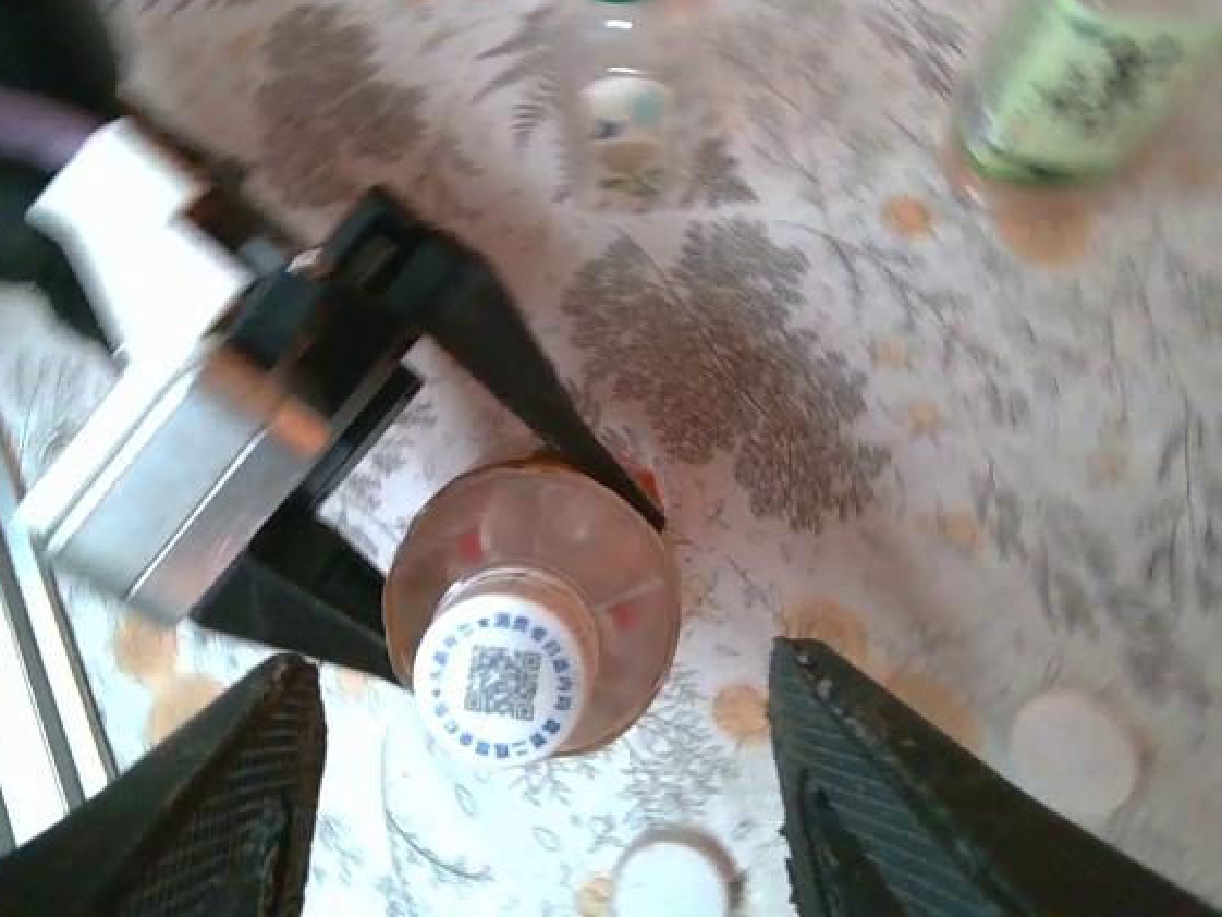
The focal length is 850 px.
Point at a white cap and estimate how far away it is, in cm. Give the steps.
Position in the image: (667, 881)
Edges: (615, 871), (737, 871)
Span in the image = 737 − 615 = 122 px
True span ≈ 4.2 cm
Depth = focal length × true span / span in the image = 850 × 4.2 / 122 = 29.3 cm
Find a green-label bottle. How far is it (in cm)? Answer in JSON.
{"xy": [1081, 55], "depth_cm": 27.1}
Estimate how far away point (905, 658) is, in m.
0.305
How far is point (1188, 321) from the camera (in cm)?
33.7
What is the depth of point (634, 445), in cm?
34.5
